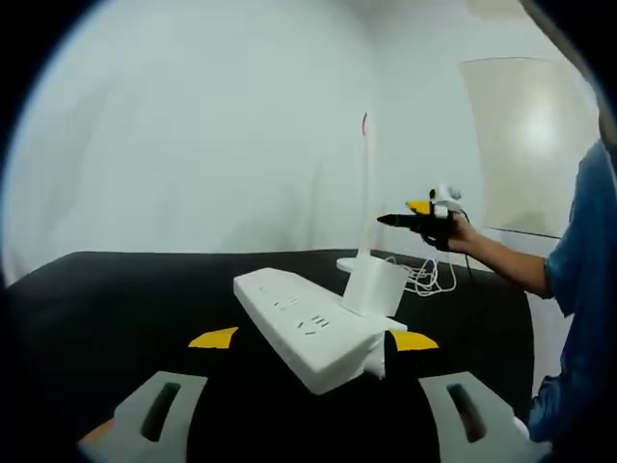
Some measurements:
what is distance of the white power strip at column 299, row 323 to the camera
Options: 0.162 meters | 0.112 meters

0.162 meters

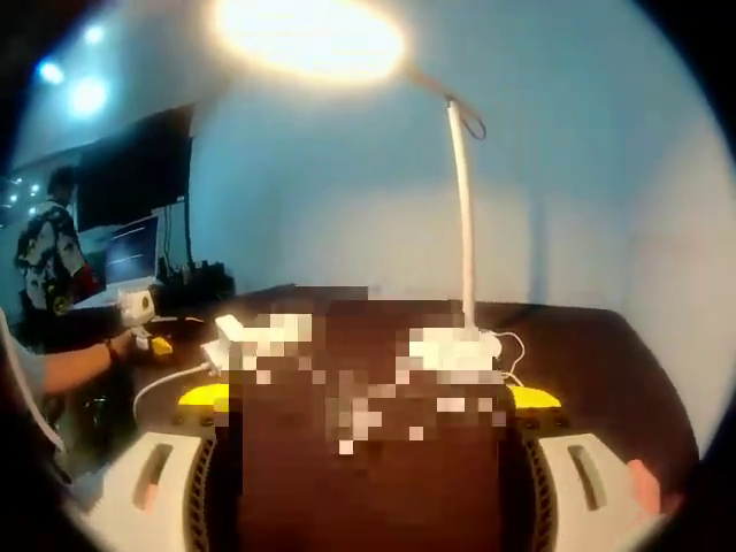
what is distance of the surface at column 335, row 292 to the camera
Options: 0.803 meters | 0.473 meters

0.803 meters

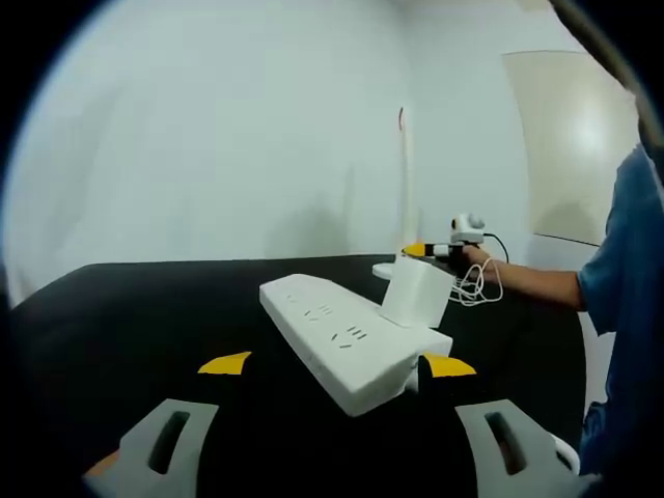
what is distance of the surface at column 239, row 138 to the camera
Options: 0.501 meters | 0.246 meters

0.501 meters

